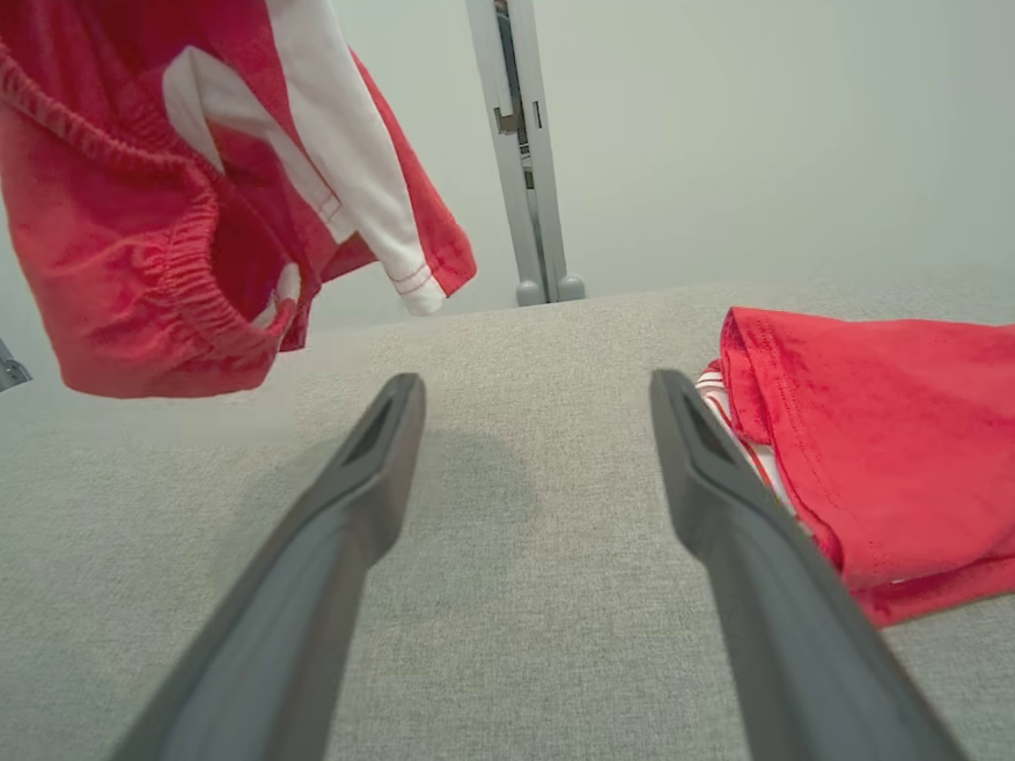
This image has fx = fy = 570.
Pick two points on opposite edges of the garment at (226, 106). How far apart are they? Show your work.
Real size ≈ 12.1 cm
Opposite edges: (2, 195), (354, 57)
Size in pixels = sqrt((354 - 2)^2 + (195 - 57)^2) = 378 px
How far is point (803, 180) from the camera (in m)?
0.80
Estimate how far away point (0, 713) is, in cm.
25.9
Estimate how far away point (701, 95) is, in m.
0.76
